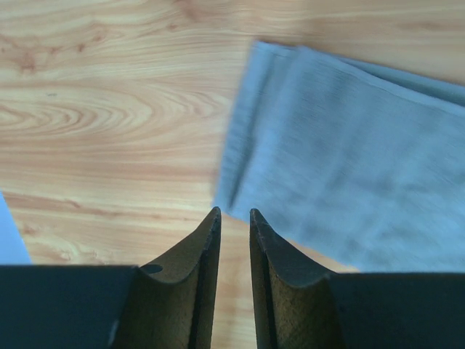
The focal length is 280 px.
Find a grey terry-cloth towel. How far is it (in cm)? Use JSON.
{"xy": [344, 148], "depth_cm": 24.3}
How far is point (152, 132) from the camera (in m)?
0.292
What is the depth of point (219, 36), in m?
0.240
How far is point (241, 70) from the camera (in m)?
0.248
